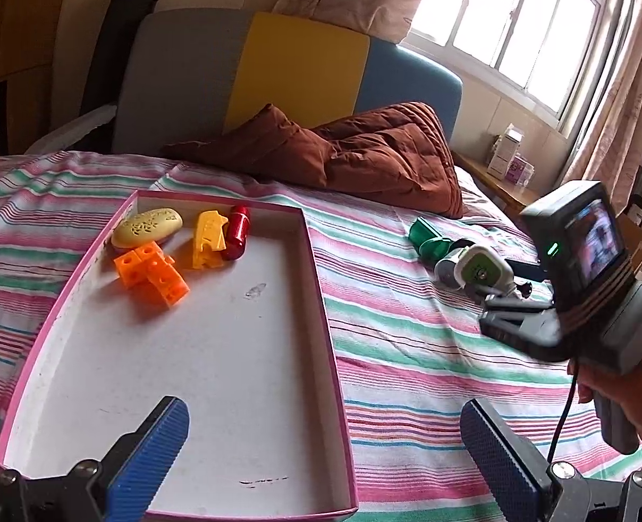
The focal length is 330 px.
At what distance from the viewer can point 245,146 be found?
44.3 cm

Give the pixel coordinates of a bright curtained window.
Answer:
(513, 16)

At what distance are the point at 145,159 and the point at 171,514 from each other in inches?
19.34

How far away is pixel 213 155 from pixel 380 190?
26.7cm

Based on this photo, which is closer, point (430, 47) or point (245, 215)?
point (245, 215)

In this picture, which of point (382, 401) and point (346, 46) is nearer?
point (382, 401)

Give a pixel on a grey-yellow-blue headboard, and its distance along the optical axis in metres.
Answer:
(295, 69), 0.876 metres

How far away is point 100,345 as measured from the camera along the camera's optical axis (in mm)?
182

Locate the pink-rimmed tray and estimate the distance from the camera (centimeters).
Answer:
(255, 356), 21.5 centimeters

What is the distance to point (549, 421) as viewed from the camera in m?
0.237

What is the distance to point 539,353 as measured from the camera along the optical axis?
17.3 cm

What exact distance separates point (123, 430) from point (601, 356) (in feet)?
0.926

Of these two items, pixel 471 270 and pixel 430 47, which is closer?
pixel 471 270

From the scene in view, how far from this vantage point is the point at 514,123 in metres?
1.320

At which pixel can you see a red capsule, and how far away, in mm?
(237,232), 294 mm

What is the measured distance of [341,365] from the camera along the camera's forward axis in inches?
9.10

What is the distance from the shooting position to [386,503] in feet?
0.485

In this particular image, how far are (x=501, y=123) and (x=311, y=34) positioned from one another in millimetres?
1014

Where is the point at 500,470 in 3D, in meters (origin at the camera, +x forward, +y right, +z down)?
(0.069, 0.053, 0.058)

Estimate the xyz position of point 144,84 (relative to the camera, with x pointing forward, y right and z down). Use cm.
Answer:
(81.0, -54.4, -57.4)

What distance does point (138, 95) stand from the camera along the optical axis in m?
0.820

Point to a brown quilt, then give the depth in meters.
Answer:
[374, 155], 0.522 meters
